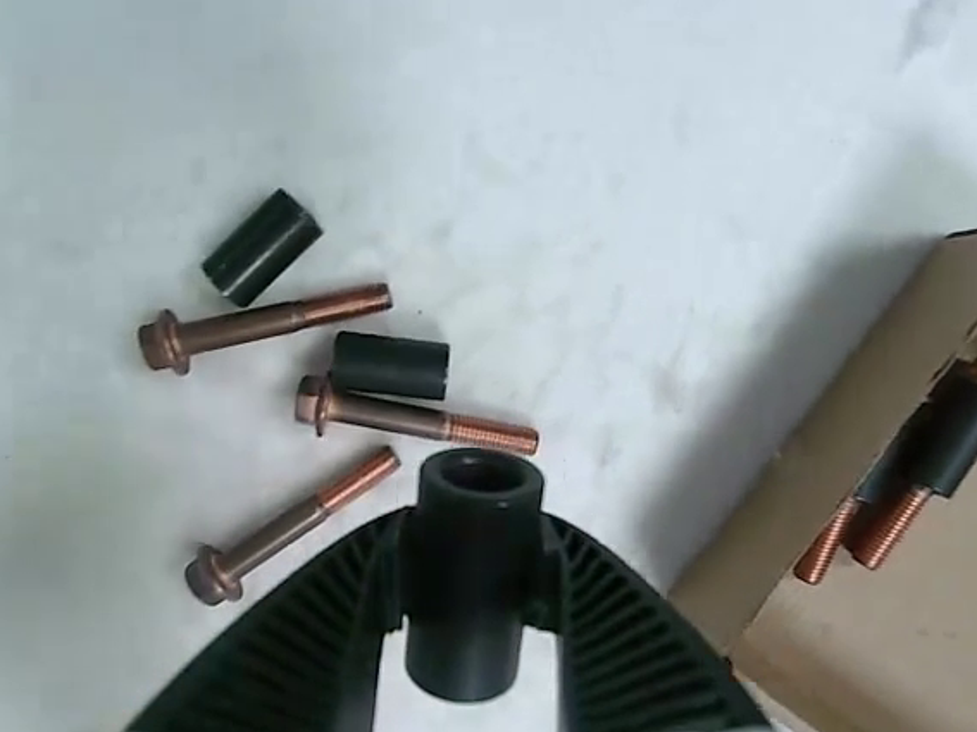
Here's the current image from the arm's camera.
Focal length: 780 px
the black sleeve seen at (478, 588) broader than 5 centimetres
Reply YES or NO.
NO
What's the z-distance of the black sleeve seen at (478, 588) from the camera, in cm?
12.1
